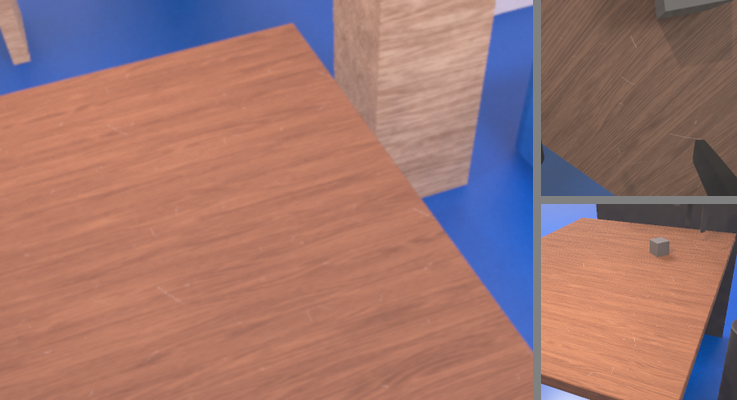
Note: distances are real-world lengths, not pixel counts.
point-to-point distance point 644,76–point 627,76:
1.9 centimetres
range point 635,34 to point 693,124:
12.8 centimetres
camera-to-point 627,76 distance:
18.3 centimetres
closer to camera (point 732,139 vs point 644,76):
point 644,76
